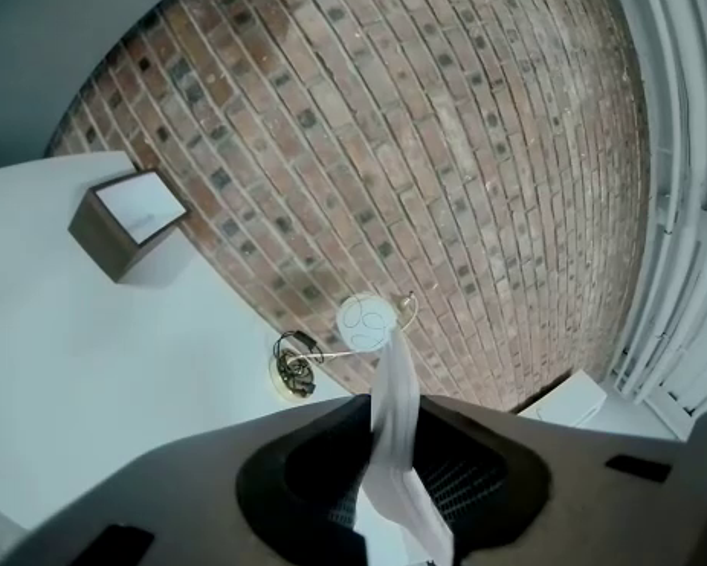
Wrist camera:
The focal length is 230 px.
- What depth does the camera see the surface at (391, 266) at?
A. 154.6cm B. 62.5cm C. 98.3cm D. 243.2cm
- B
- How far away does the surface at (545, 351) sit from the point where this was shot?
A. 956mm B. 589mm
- A
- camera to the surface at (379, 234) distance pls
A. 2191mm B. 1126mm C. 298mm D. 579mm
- D
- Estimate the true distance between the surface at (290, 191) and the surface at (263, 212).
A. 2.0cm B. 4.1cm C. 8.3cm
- C
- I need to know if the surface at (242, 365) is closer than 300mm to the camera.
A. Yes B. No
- B
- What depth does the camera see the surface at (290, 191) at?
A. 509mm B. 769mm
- A
